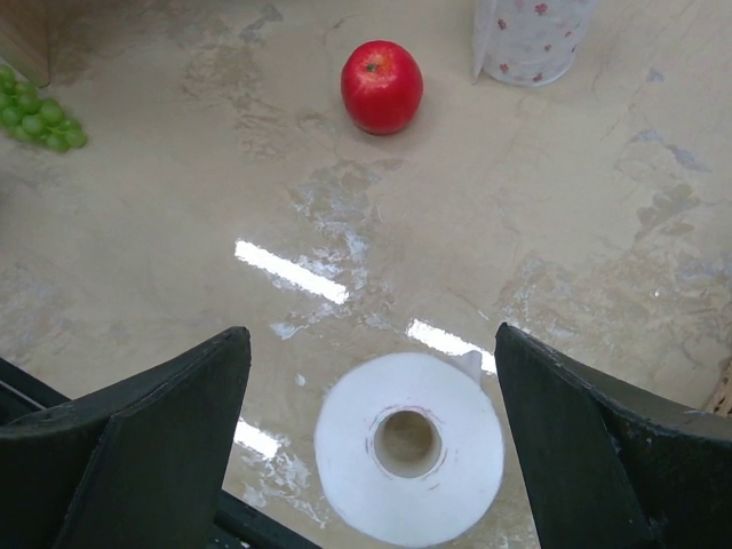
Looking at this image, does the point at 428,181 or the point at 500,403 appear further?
the point at 428,181

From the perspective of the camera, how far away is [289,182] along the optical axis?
1.466 feet

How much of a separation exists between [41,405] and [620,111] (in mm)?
605

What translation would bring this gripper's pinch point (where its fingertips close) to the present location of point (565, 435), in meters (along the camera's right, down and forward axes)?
(0.042, 0.015, -0.055)

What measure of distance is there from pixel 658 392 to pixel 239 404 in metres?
0.354

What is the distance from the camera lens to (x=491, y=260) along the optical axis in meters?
0.405

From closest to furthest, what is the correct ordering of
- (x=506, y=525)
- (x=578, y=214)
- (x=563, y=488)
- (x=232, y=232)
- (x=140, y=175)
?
1. (x=563, y=488)
2. (x=506, y=525)
3. (x=578, y=214)
4. (x=232, y=232)
5. (x=140, y=175)

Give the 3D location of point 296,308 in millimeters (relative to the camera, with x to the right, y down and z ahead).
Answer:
(-71, 24, 410)

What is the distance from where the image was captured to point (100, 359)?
0.414 metres

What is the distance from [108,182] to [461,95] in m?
0.378

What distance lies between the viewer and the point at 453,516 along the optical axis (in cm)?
24.7

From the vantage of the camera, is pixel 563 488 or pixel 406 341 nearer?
pixel 563 488

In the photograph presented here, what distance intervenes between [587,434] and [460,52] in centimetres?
47.5

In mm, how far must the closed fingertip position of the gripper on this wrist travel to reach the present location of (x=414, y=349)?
246

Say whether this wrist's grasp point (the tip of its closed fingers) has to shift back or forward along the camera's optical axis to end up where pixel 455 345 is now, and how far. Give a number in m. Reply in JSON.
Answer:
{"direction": "forward", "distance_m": 0.237}

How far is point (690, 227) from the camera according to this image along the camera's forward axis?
1.299ft

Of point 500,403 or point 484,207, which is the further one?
point 484,207

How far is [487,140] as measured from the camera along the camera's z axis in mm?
439

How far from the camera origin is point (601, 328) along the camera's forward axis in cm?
37.9

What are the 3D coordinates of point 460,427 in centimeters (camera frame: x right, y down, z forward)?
(4.9, 8.4, 26.0)

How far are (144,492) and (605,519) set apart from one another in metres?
0.083

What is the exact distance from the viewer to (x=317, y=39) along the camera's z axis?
0.494 metres

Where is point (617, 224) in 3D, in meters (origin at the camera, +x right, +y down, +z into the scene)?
(0.218, -0.051, 0.403)

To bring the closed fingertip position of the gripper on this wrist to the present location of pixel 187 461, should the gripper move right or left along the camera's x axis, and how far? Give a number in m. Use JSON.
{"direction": "left", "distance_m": 0.040}

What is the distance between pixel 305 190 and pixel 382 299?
0.135 m

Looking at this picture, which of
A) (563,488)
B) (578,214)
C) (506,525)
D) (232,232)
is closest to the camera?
(563,488)

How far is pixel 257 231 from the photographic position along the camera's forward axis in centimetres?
43.5
